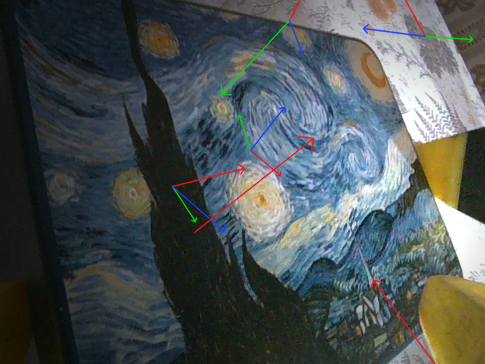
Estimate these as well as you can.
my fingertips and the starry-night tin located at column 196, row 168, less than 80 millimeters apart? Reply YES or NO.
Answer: YES
